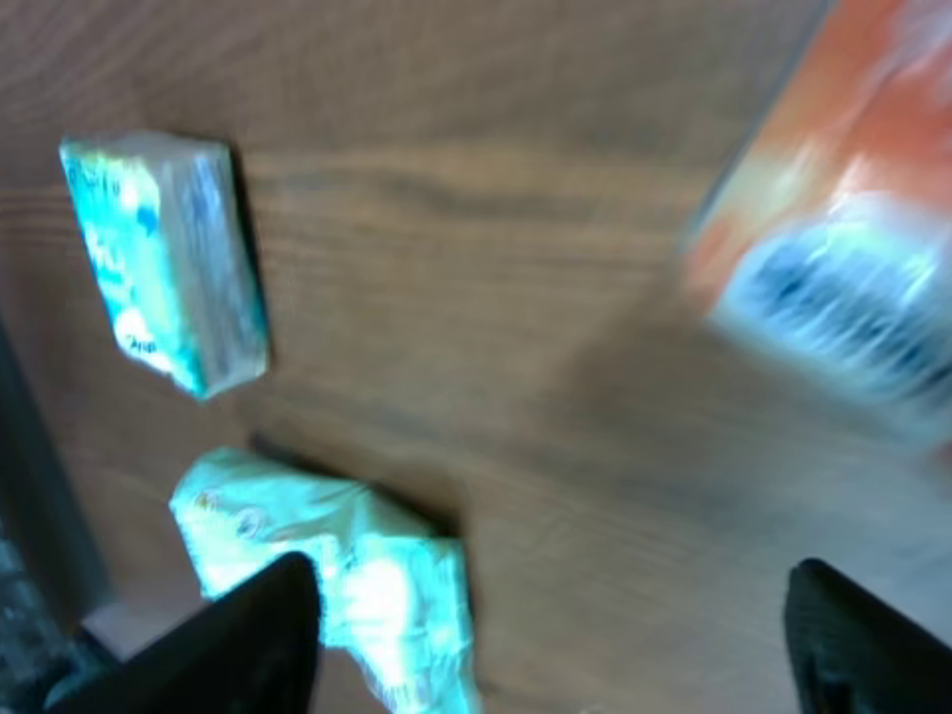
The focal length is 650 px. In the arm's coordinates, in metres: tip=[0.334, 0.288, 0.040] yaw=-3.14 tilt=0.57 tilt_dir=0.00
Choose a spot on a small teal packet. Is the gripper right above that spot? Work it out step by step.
Small teal packet: pixel (147, 179)
Spot straight below the gripper: (698, 441)
Gap right in the picture: about -0.151 m
Gap up in the picture: about 0.042 m
Picture right, in the arm's axes = (cos(yaw), sin(yaw)) = (cos(-3.14), sin(-3.14)) = (-1.000, -0.002)
Picture up, in the arm's axes = (-sin(yaw), cos(yaw)) = (0.002, -1.000)
Move = gap right * picture right + gap up * picture up = -0.151 * (-1.000, -0.002) + 0.042 * (0.002, -1.000) = (0.151, -0.042) m
Goal = tip + move = (0.334, 0.288) + (0.151, -0.042) = (0.485, 0.246) m
Distance to move = sqrt(0.151^2 + (-0.042)^2) = 0.157 m
Lined up (within 0.02 m)? 0.157 >= 0.02, so no
